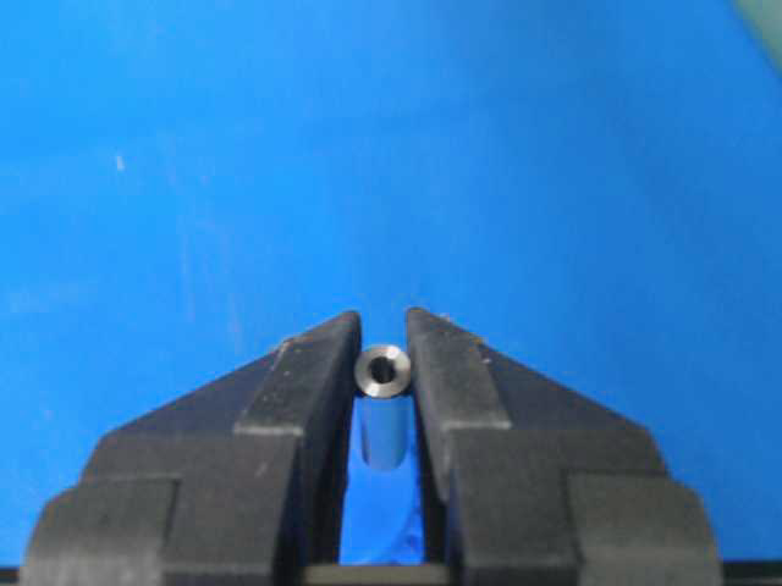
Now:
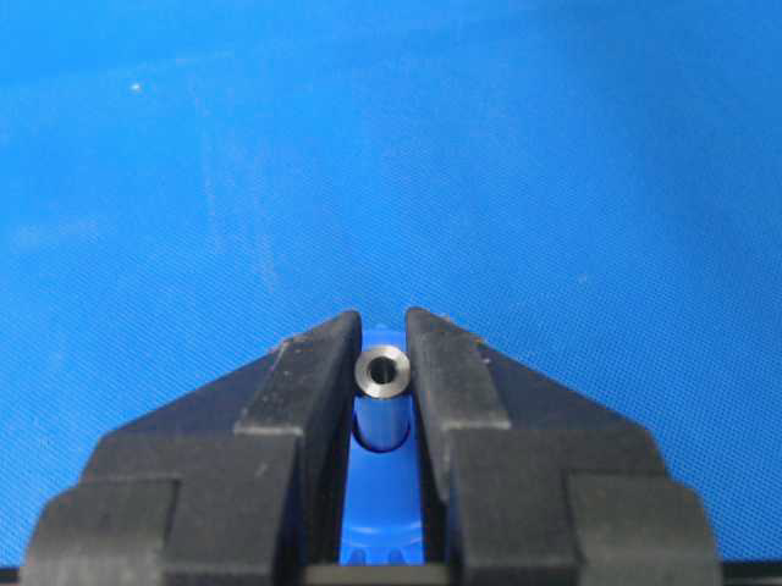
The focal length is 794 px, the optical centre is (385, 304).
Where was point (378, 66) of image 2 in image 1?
[340, 151]
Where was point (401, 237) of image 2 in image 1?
[355, 306]
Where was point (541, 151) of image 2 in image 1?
[483, 230]
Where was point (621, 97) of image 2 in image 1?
[555, 181]
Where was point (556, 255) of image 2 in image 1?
[492, 324]
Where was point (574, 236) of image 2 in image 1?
[509, 307]
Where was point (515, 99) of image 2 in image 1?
[461, 183]
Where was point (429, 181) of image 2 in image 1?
[382, 256]
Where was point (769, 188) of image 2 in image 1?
[683, 266]
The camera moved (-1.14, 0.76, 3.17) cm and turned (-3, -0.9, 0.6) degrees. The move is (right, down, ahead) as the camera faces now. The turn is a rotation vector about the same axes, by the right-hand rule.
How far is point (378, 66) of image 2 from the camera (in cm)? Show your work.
Same point in image 1: (340, 151)
Lens distortion: small
With the camera's turn undone = (340, 151) rotated by (3, 0.9, -0.6) degrees = (350, 108)
Parallax in y = 108 - 66 = 42 px
Pixels from centre = 108 - 304 = -196 px
Depth = (focal length * move down - pixels from centre * move ahead) / parallax = (794 * 0.76 - (-196) * 3.17) / 42 = (603.44 - (-621.32)) / 42 = 1224.76 / 42 = 29.2 cm
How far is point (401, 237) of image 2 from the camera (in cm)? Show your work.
Same point in image 1: (355, 306)
Lens distortion: small
With the camera's turn undone = (355, 306) rotated by (3, 0.9, -0.6) degrees = (367, 265)
Parallax in x = 367 - 401 = -34 px
Pixels from centre = 367 - 385 = -18 px
Depth = (focal length * move right - pixels from centre * move ahead) / parallax = (794 * (-1.14) - (-18) * 3.17) / (-34) = (-905.16 - (-57.06)) / (-34) = -848.1 / (-34) = 24.9 cm
